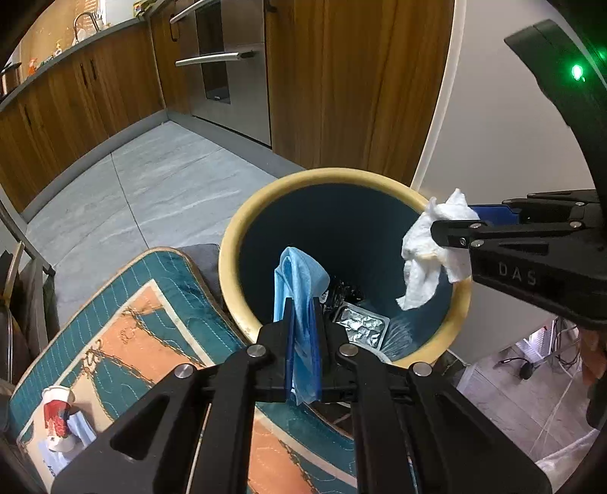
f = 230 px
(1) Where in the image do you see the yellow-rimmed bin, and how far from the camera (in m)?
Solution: (242,228), 0.24 meters
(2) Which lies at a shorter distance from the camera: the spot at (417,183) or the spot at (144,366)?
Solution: the spot at (144,366)
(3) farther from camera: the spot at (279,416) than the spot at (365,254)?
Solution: no
